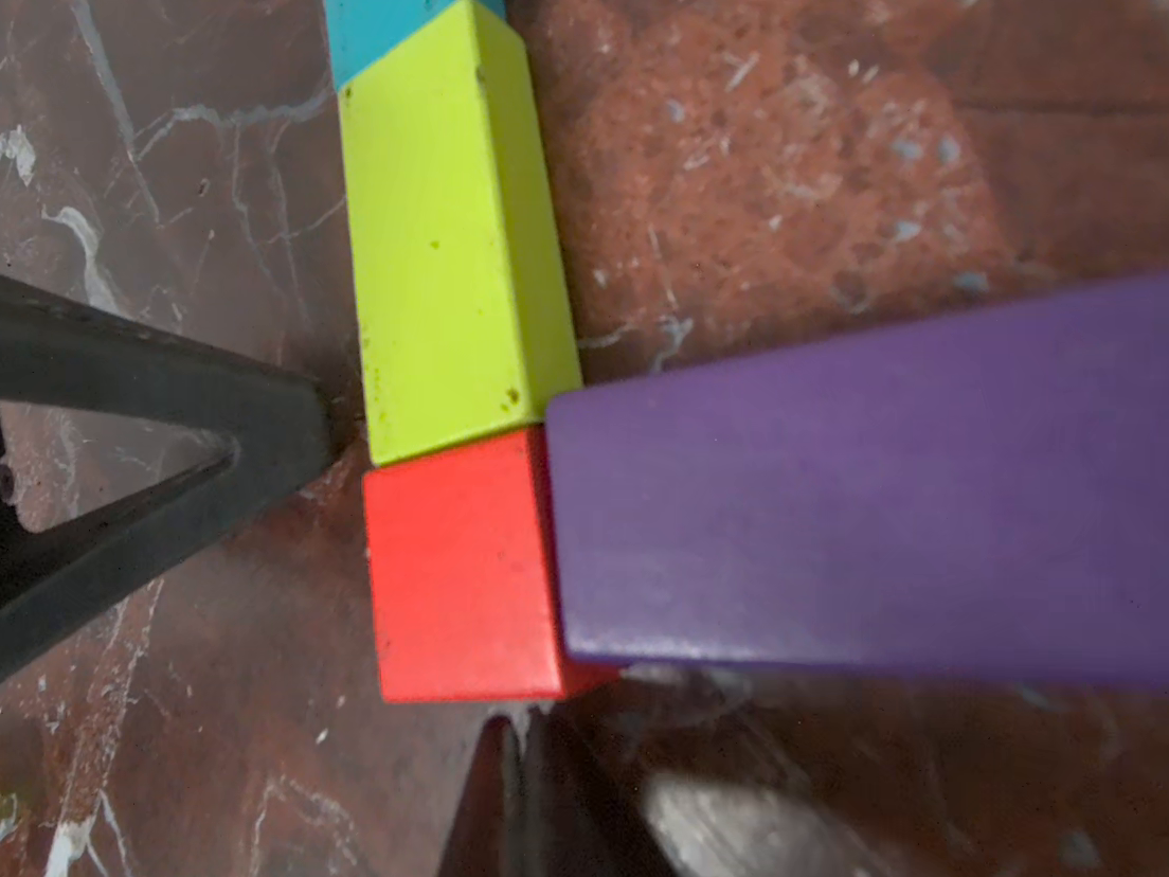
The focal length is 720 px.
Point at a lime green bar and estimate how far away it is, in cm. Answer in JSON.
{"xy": [466, 325], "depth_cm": 9.6}
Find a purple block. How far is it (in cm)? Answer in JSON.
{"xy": [974, 494], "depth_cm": 6.0}
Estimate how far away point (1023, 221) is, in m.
0.073
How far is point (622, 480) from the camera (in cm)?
8.0
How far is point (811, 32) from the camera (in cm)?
8.9
